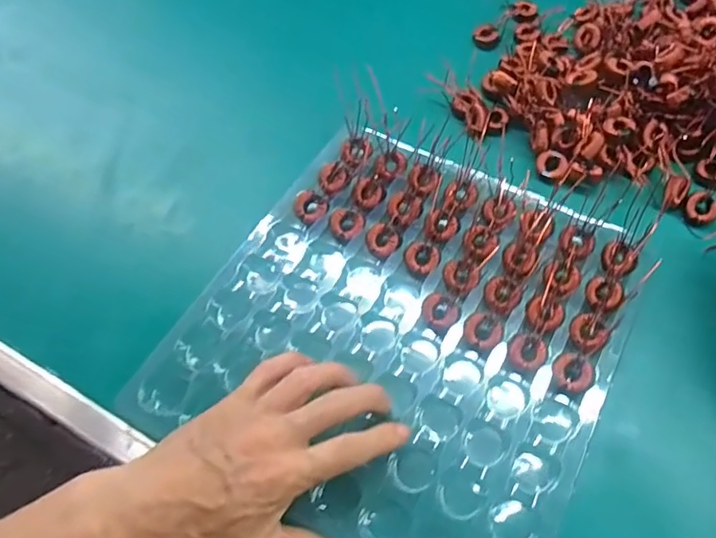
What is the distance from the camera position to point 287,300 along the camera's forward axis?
0.418 metres

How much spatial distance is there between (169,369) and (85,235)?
151mm

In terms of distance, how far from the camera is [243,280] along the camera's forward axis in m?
0.418

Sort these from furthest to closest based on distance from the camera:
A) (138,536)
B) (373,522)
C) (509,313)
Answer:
(509,313)
(373,522)
(138,536)

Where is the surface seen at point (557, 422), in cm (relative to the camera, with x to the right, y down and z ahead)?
(13.7, 10.4, 34.4)

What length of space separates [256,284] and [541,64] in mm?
317

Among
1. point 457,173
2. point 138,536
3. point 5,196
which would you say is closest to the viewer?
point 138,536

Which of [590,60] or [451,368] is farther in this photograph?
[590,60]

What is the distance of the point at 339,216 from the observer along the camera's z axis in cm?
43.2

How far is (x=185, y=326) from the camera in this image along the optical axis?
1.326 ft

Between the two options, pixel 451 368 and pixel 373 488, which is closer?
pixel 373 488

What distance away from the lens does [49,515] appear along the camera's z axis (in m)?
0.303

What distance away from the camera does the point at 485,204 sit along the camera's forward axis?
0.415 meters

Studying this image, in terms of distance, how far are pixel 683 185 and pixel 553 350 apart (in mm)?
183

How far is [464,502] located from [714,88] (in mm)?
372

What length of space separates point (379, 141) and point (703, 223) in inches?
10.95

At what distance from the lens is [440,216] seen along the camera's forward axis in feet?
1.380

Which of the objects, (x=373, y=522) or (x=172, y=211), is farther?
(x=172, y=211)

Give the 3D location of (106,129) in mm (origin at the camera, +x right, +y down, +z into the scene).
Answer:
(-225, -130, 535)

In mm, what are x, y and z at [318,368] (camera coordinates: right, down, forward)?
(-22, 63, 347)

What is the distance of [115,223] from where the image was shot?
0.470m

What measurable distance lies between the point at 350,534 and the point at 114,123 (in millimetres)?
422

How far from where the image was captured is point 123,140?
0.525 meters
